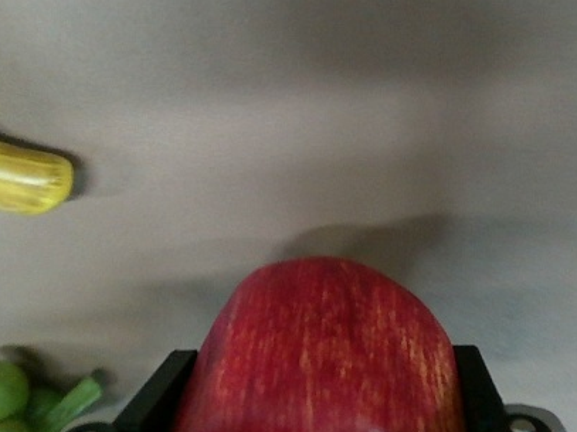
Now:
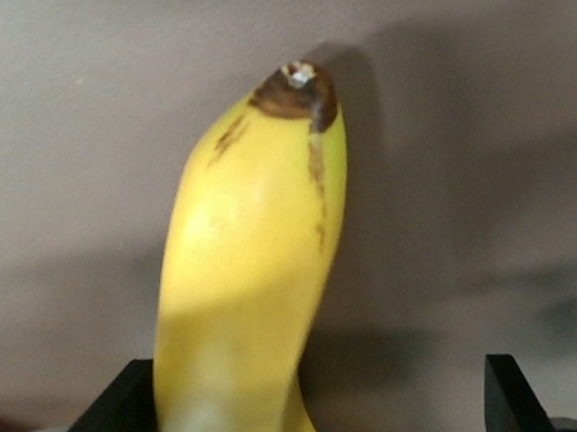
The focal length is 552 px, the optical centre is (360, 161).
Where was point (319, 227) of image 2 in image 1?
moved
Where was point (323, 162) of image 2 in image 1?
moved
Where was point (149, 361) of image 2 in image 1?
on the gripper
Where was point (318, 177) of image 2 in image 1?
moved
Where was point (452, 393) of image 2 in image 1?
out of view
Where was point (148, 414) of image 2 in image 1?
on the gripper
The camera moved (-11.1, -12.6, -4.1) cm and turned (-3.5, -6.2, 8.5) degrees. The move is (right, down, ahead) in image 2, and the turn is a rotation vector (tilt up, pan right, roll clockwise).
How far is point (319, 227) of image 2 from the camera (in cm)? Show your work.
In image 1: it moved, so can't triangulate
Depth by eye ≈ 10.7 cm
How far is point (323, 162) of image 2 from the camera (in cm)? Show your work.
In image 1: it moved, so can't triangulate
Depth by eye ≈ 10.3 cm
